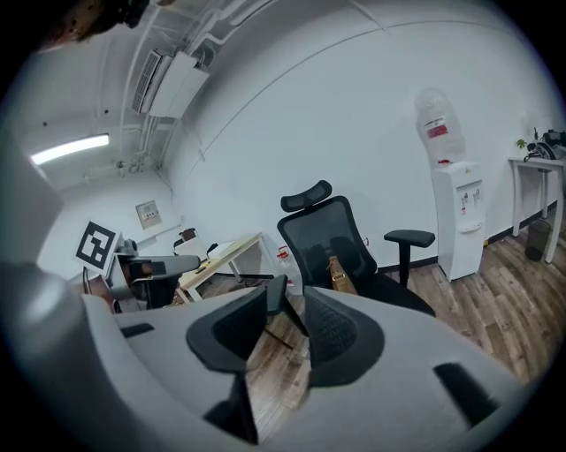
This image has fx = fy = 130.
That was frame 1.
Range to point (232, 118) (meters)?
approx. 1.29 m
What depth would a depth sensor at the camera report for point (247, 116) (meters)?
approx. 1.21 m
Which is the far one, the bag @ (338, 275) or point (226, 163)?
point (226, 163)
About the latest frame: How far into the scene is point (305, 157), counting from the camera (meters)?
approx. 1.11 m
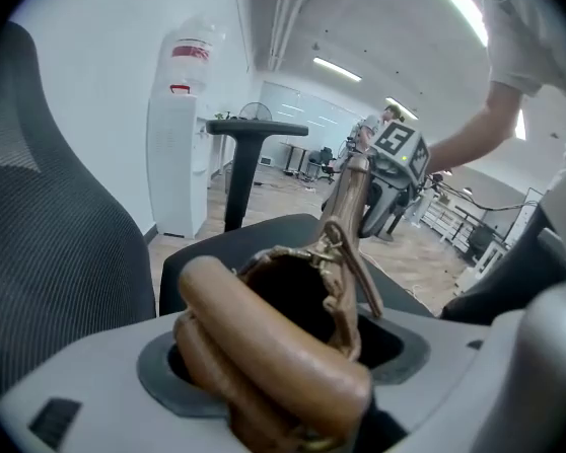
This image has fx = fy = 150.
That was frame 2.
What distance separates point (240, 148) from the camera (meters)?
approx. 0.31 m
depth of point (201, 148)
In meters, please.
approx. 0.81 m
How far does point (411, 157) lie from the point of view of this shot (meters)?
approx. 0.16 m
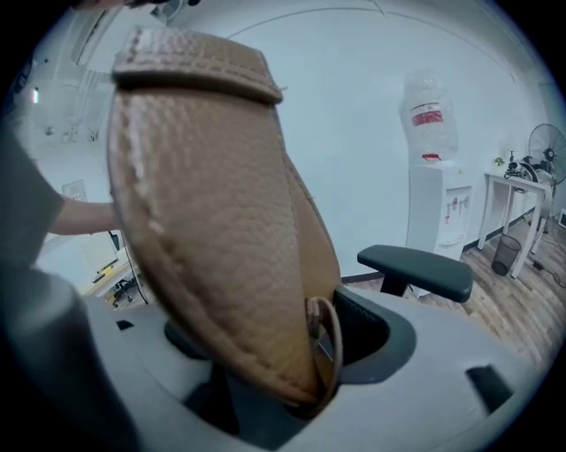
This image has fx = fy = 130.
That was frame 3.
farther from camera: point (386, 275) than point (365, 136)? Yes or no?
no
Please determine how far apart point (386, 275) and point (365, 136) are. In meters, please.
approx. 0.75 m
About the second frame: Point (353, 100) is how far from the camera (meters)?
approx. 3.65 m
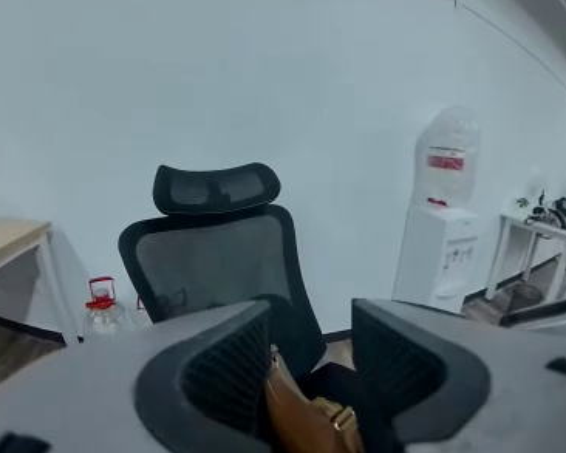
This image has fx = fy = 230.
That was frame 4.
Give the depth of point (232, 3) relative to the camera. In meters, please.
approx. 0.70 m
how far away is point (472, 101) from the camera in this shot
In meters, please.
approx. 1.03 m
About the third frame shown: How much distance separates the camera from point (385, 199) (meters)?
approx. 0.72 m
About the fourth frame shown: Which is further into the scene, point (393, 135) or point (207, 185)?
point (393, 135)
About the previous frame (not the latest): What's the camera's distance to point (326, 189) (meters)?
approx. 0.77 m
